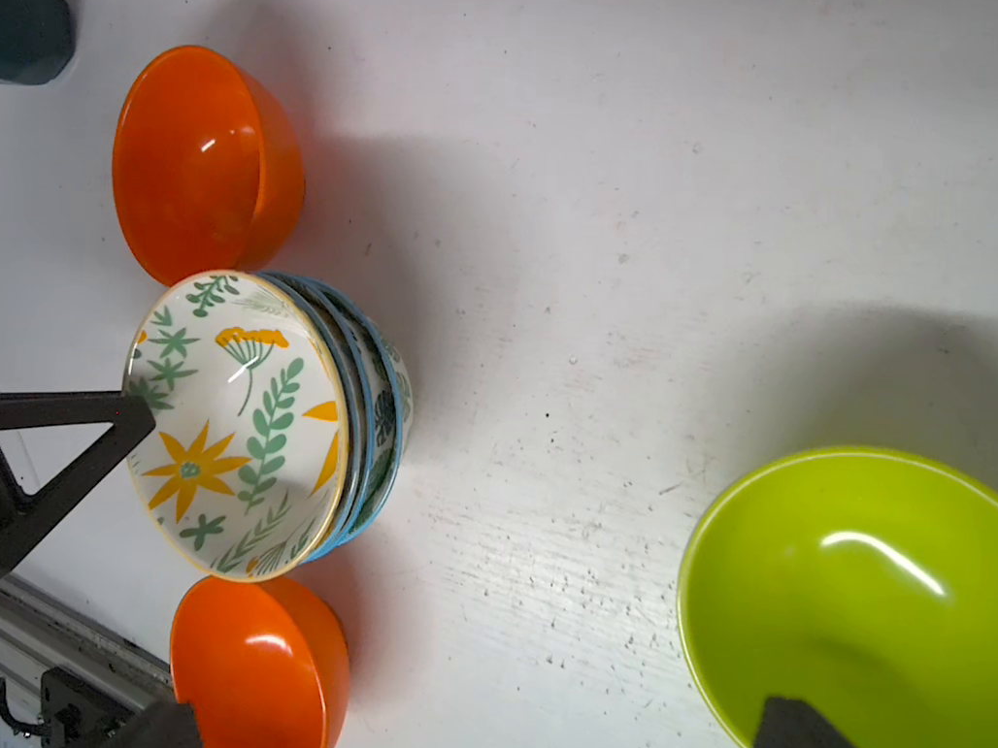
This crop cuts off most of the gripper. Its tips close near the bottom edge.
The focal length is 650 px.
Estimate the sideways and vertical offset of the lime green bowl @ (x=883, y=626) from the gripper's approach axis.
right by 147 mm, then down by 97 mm
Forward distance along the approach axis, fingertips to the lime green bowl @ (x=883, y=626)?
110 mm
